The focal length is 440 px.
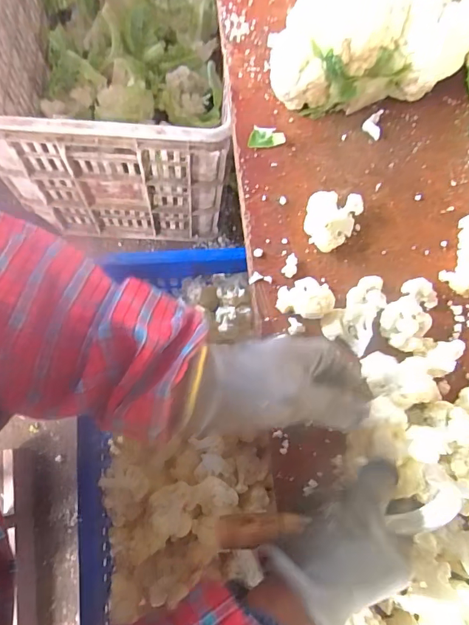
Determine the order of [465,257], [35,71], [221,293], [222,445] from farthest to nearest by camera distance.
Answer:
[35,71], [221,293], [222,445], [465,257]

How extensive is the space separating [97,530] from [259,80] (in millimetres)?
535

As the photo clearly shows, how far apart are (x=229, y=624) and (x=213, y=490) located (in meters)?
0.208

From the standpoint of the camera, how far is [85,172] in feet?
2.077

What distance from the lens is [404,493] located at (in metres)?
0.328

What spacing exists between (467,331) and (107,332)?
344 millimetres

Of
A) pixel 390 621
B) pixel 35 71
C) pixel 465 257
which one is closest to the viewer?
pixel 390 621

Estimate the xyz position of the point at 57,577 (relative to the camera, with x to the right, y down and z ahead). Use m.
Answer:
(-0.286, 0.428, 0.658)

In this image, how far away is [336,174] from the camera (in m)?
0.468

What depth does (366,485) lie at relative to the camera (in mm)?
295

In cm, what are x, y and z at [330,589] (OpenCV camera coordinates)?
(5.8, 16.7, 25.1)

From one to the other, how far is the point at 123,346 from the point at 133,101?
66.3cm

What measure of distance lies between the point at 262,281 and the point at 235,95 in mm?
205

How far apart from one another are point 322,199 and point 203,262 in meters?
0.151

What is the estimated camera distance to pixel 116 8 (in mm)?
848

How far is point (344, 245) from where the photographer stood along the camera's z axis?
443 mm

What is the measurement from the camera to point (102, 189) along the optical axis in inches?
27.01

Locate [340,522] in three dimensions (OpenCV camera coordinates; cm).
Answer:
(7.0, 13.9, 27.9)

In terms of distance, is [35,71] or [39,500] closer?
[39,500]

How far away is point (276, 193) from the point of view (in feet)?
1.498

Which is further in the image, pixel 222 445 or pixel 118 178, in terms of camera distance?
pixel 118 178

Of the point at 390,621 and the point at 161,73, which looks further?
the point at 161,73

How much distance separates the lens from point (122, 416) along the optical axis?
25.5cm
